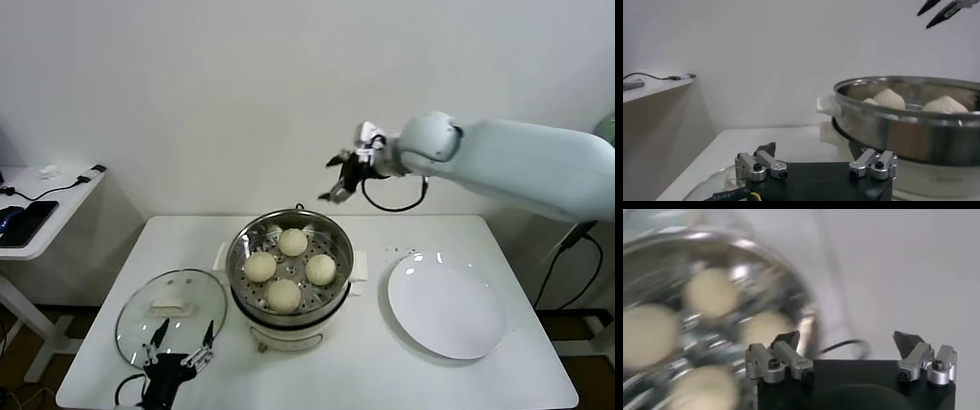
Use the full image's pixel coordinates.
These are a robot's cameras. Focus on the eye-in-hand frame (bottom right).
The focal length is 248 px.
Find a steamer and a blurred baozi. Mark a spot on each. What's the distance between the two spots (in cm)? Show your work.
Steamer: pixel (804, 313), depth ≈ 36.7 cm
Blurred baozi: pixel (711, 293), depth ≈ 35.9 cm
Gap in the image plane ≈ 13.8 cm
Depth gap = 36.7 − 35.9 = 0.8 cm
Total distance = √(gap in the image plane² + depth gap²) = √(13.8² + 0.8²) = 13.8 cm
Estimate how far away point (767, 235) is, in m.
0.713
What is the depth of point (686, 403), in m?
0.276
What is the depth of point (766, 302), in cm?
43.0
